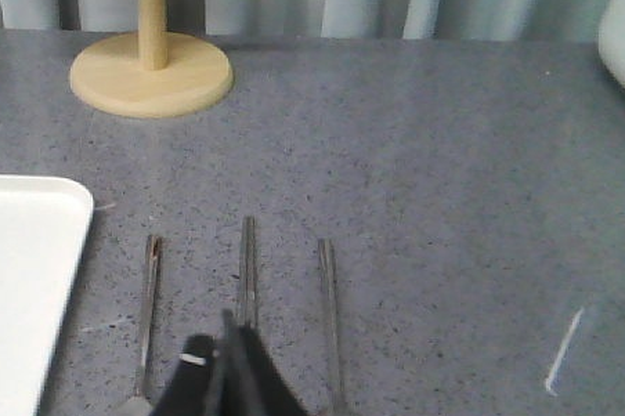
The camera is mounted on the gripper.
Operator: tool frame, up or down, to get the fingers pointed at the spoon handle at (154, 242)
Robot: Move down.
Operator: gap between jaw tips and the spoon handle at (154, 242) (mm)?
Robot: The spoon handle at (154, 242) is 333 millimeters away.
